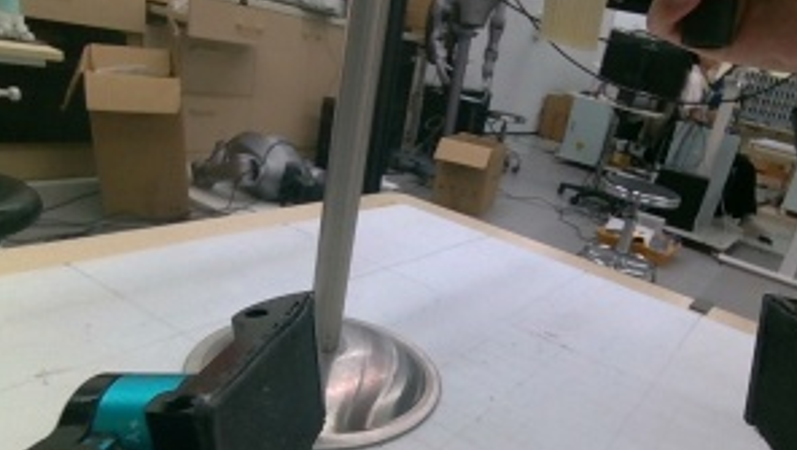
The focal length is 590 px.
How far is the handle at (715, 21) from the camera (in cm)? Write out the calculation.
Physical size: about 2.3 cm
Opposite edges: (682, 21), (736, 21)
Size in pixels = 736 - 682 = 54 px
Depth = focal length * physical size / size in pixels = 590 * 2.3 / 54 = 25.1 cm
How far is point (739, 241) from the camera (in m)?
3.537
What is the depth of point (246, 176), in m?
2.494
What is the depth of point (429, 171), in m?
3.618
